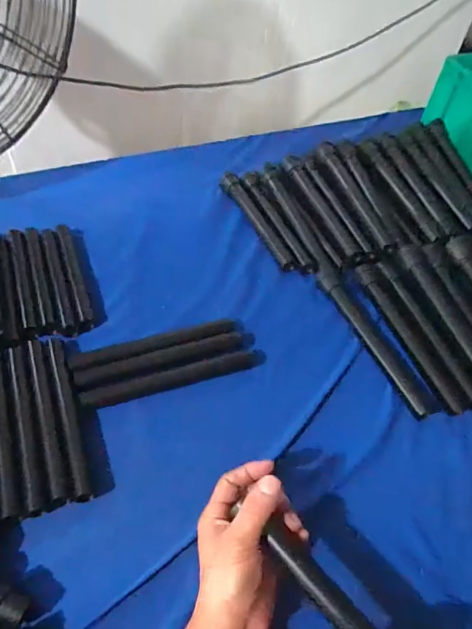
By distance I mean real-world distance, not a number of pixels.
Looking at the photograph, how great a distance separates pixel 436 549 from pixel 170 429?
31.0 centimetres

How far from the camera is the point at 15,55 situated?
0.71m

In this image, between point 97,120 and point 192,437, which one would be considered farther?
point 97,120

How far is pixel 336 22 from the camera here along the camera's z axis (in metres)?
1.10

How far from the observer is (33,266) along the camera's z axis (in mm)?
633

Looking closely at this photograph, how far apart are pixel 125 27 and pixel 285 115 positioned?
463mm

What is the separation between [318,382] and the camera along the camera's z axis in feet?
1.77

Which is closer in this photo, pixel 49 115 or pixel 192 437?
pixel 192 437

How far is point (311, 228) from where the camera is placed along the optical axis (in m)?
0.73

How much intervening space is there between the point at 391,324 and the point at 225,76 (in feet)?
2.86

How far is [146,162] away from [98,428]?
0.73m

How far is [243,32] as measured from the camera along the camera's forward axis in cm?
113.1

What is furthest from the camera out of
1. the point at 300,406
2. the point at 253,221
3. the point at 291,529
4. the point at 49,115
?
the point at 49,115

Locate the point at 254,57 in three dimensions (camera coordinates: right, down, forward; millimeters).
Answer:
(33, -617, 1160)

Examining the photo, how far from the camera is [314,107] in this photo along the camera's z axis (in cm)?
129.4

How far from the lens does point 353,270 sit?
26.60 inches

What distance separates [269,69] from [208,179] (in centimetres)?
45.3

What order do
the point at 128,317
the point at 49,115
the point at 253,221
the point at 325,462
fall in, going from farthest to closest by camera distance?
the point at 49,115 > the point at 253,221 > the point at 128,317 > the point at 325,462

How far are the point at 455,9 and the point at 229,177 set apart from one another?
0.82 m

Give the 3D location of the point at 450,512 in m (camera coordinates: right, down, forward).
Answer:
(0.229, 0.216, 0.447)

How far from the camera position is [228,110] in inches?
47.81

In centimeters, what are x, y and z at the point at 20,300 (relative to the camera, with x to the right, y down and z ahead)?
(-31.2, -1.7, 57.4)

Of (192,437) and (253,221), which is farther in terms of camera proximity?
(253,221)
